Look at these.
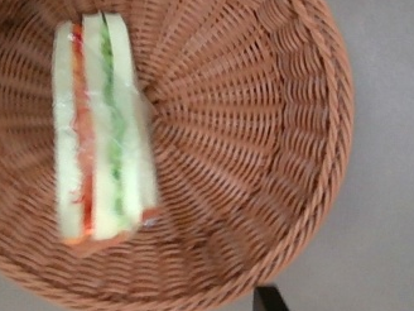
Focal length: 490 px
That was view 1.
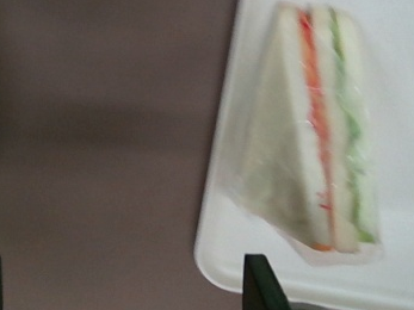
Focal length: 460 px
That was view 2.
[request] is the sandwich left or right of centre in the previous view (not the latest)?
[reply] Left
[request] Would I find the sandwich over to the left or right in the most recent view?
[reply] Right
